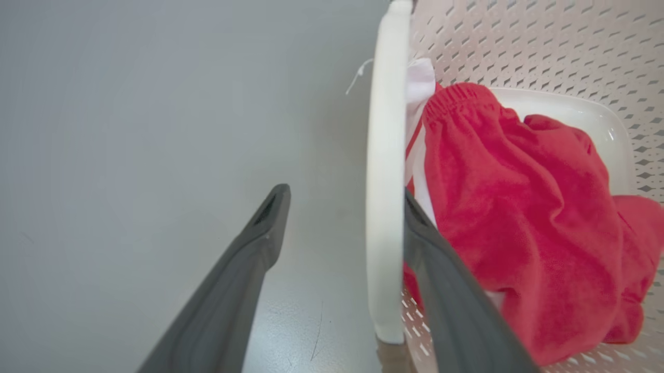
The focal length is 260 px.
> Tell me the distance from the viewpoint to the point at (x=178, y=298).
About 22.6 centimeters.
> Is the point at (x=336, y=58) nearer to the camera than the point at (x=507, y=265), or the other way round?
The point at (x=507, y=265).
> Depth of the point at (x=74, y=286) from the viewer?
About 22.5 centimeters.
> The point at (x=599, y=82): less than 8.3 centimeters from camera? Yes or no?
No.
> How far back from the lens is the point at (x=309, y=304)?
About 22.7 centimeters.
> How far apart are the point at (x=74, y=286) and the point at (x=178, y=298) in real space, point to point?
About 10.3 centimeters.
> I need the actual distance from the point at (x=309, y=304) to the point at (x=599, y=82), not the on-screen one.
About 31.7 centimeters.
